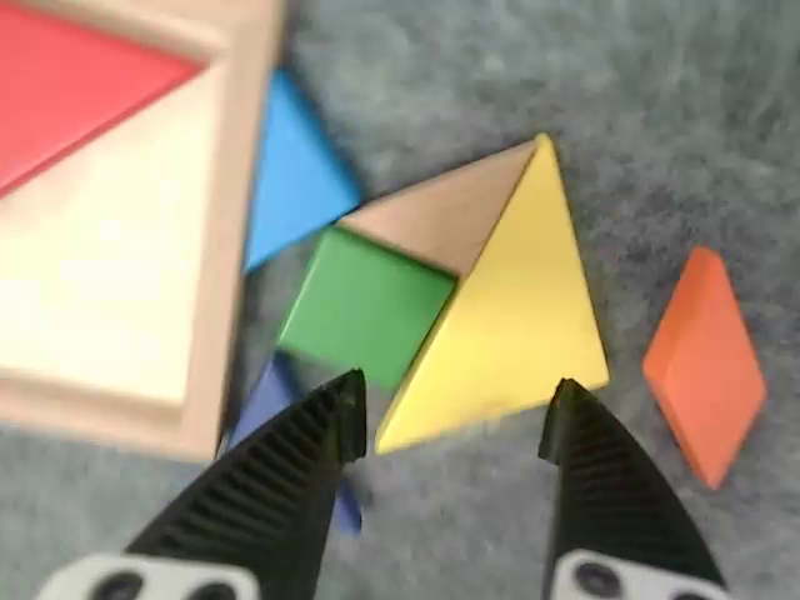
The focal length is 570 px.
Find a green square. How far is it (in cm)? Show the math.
Location: (364, 308)
Endpoints: (303, 286), (425, 338)
Span in the image = sqrt((425 - 303)^2 + (338 - 286)^2) = 133 px
True span: about 3.4 cm
Distance from the camera = focal length * true span / span in the image = 570 * 3.4 / 133 = 14.6 cm
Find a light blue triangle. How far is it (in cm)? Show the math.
Location: (295, 174)
Endpoints: (256, 170), (357, 184)
Span in the image = sqrt((357 - 256)^2 + (184 - 170)^2) = 102 px
True span: about 2.3 cm
Distance from the camera = focal length * true span / span in the image = 570 * 2.3 / 102 = 12.9 cm
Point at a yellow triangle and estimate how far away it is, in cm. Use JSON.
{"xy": [520, 313], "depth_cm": 14.5}
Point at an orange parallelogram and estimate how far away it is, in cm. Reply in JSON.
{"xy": [704, 364], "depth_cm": 14.4}
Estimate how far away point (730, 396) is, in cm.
15.0
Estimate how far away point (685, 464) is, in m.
0.17
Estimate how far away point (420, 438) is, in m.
0.16
